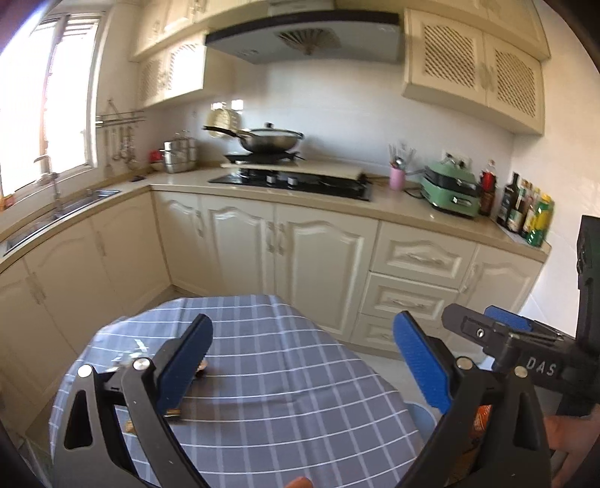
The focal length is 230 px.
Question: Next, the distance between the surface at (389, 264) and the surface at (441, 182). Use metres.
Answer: 0.401 metres

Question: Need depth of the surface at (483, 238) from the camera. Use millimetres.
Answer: 660 millimetres

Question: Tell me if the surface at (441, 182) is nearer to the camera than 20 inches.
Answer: no

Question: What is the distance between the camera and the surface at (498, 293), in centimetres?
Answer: 71.6 centimetres

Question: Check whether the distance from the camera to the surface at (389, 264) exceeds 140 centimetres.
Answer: no

